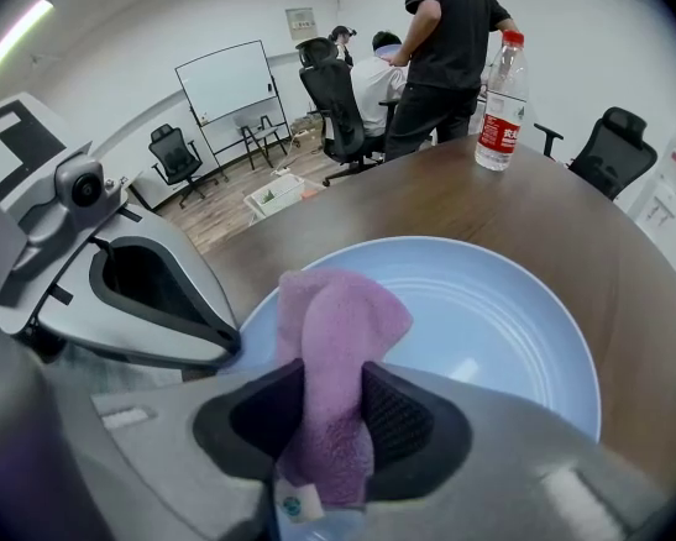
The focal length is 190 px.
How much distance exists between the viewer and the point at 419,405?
0.053m

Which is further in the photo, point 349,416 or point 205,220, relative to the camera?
point 205,220

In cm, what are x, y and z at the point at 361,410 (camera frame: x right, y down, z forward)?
(1.4, 7.8, 9.0)

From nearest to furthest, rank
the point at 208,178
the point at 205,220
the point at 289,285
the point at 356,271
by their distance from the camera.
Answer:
1. the point at 289,285
2. the point at 356,271
3. the point at 205,220
4. the point at 208,178

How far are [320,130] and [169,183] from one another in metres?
2.618

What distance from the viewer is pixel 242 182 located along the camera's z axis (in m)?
2.207

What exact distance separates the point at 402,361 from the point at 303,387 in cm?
7.0

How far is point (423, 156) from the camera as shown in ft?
0.983

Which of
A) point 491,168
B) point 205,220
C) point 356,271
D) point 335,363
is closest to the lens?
point 335,363

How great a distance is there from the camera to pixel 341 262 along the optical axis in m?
0.139

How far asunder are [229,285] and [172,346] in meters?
0.125

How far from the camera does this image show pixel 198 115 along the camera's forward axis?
5.687 feet

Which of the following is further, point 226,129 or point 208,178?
point 208,178

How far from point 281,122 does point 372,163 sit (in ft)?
6.709

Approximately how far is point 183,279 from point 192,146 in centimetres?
324.9

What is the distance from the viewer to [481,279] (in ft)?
0.390

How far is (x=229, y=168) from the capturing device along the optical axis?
8.275 feet

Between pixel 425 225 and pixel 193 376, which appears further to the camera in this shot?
pixel 425 225

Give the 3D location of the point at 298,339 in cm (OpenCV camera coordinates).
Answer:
(-2.5, 4.3, 11.1)

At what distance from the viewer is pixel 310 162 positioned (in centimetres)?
221.8

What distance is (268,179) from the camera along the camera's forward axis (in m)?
2.088

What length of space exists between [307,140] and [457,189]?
3.377 metres

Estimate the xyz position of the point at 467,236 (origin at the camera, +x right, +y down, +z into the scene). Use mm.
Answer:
(139, -36, 178)
